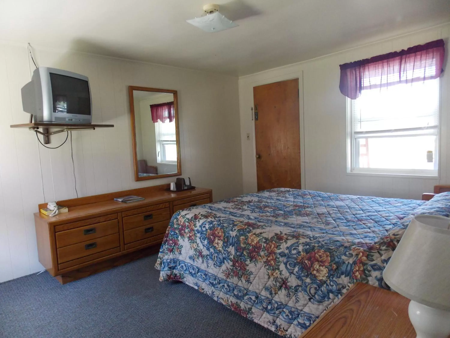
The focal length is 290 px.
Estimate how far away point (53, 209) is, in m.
2.736
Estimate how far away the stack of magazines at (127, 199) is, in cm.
323.0
